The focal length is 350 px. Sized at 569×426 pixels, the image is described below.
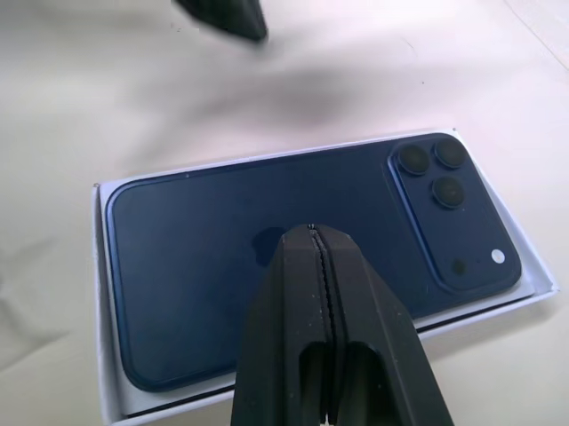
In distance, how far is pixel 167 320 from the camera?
0.114 metres

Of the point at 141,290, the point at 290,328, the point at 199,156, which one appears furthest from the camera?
the point at 199,156

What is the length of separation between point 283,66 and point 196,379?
7.01 inches

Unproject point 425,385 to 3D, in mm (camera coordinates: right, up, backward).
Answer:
(23, -27, -55)

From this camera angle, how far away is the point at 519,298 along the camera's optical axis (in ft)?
0.486

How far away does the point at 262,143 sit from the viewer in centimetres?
18.2

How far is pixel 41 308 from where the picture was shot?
0.436 feet

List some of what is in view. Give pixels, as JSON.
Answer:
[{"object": "phone", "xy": [220, 257]}]

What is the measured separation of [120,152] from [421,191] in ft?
0.469

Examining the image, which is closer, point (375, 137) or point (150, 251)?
point (150, 251)

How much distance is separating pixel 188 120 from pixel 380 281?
14.9 cm

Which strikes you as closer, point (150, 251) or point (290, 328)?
point (290, 328)

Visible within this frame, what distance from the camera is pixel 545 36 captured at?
0.263 meters

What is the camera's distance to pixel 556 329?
0.145m

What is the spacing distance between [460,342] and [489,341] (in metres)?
0.012

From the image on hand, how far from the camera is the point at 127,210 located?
0.429 feet

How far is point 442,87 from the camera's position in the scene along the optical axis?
21.9 cm

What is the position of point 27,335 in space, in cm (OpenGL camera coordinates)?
(-9.4, -4.6, -12.9)
